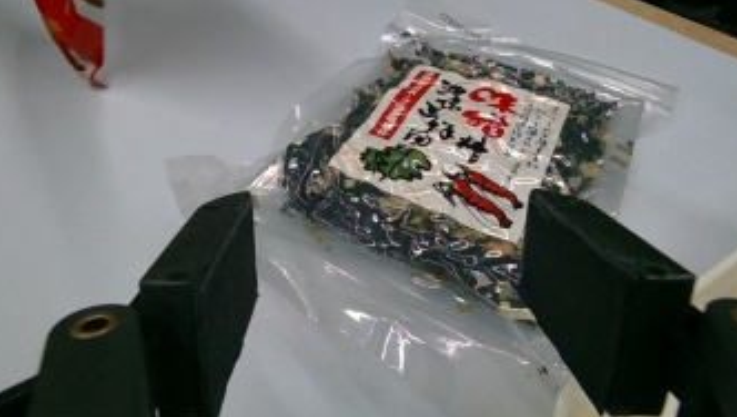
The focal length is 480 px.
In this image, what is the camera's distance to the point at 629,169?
275 millimetres

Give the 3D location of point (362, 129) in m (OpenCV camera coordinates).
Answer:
(-0.003, -0.044, 0.267)

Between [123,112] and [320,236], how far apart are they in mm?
175

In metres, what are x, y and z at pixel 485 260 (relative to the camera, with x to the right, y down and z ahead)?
(0.050, 0.023, 0.214)

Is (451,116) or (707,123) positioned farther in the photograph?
(707,123)

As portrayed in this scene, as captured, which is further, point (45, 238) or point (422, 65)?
point (422, 65)

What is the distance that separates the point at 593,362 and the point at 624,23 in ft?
1.30

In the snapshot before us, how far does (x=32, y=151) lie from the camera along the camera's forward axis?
0.28 meters

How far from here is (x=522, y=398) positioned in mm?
180

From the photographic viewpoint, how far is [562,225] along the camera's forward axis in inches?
3.46

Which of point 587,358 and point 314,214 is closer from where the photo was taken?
point 587,358

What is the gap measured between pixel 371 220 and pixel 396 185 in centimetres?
2.4

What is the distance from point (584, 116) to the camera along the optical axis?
0.942 ft

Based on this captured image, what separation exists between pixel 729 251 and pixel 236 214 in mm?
247

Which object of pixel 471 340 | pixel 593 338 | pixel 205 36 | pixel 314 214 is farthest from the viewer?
pixel 205 36

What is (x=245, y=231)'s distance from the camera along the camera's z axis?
89 mm

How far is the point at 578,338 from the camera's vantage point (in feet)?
0.28

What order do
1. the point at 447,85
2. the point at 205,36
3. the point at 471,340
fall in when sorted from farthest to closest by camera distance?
1. the point at 205,36
2. the point at 447,85
3. the point at 471,340

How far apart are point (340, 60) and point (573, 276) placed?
0.29 meters

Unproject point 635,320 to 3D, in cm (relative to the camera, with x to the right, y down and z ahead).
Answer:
(3.8, 1.6, 7.1)

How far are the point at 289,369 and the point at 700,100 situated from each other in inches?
12.23

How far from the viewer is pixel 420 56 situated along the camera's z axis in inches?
13.01

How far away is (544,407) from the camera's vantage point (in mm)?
179
